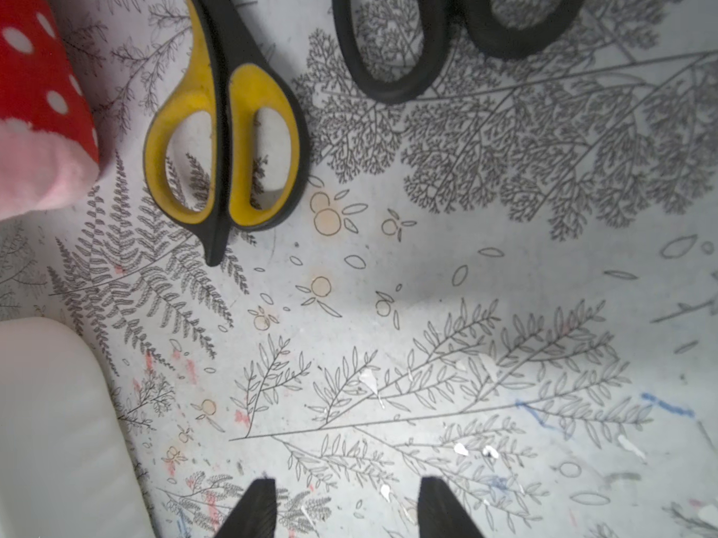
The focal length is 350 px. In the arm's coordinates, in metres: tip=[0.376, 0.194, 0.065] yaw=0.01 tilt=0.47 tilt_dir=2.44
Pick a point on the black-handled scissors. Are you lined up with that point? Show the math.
Black-handled scissors: pixel (507, 49)
Where the gripper would land: (394, 411)
Offset right in the image ≈ 0.033 m
Offset up in the image ≈ 0.115 m
Image right, in the arm's axes = (cos(yaw), sin(yaw)) = (cos(0.01), sin(0.01)) = (1.000, 0.010)
Image up, in the arm's axes = (-sin(yaw), cos(yaw)) = (-0.010, 1.000)
Move = offset right × image right + offset up × image up = 0.033 × (1.000, 0.010) + 0.115 × (-0.010, 1.000) = (0.032, 0.115) m
New position = tip + move = (0.376, 0.194) + (0.032, 0.115) = (0.408, 0.309) m
Distance to move = √(0.032² + 0.115²) = 0.119 m
Lined up (within 0.02 m)? 0.119 ≥ 0.02, so no
